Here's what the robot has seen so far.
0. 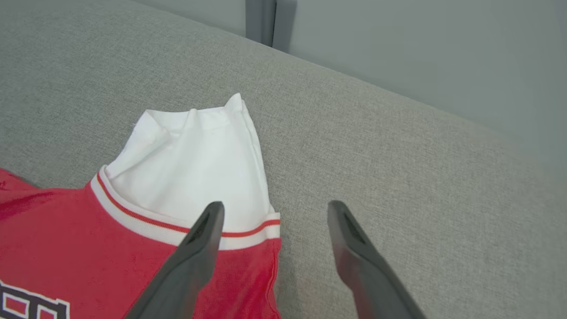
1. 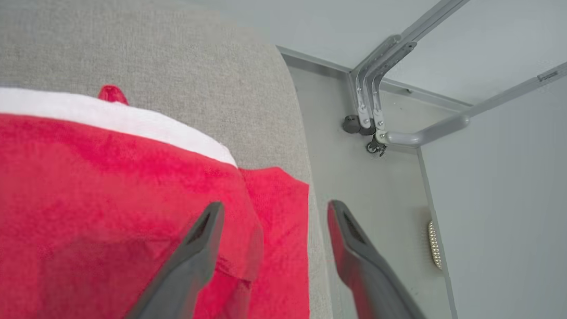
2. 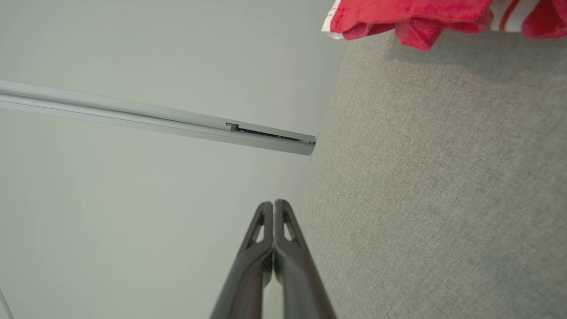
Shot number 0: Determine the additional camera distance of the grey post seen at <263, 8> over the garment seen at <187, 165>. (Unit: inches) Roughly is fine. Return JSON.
{"estimate_in": 15}

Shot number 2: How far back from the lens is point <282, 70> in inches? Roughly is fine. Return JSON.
{"estimate_in": 23}

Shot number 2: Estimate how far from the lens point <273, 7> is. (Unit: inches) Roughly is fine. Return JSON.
{"estimate_in": 21}

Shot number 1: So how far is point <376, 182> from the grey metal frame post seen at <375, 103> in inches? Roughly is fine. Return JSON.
{"estimate_in": 10}

